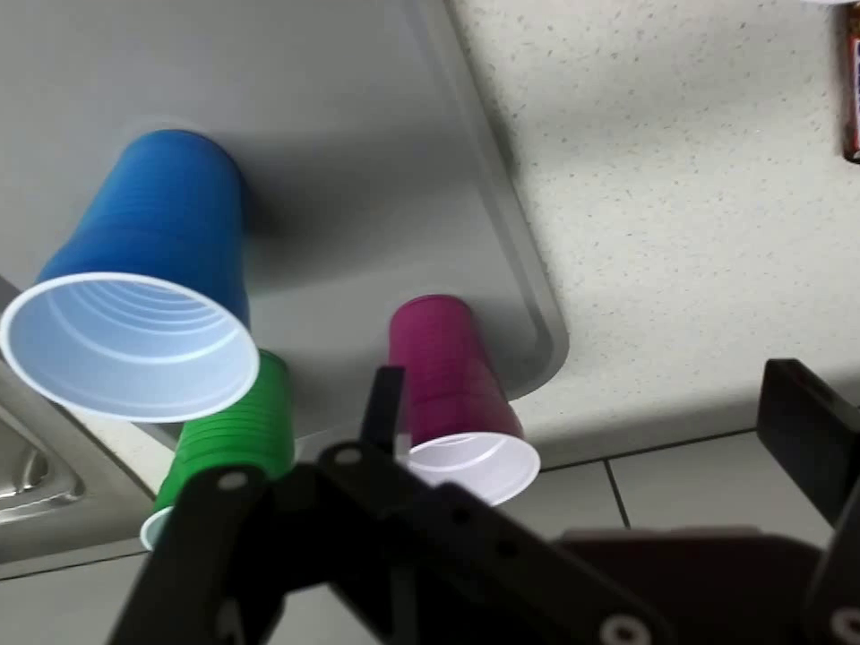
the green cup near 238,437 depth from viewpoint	14.9 in.
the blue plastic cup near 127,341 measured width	3.4 in.
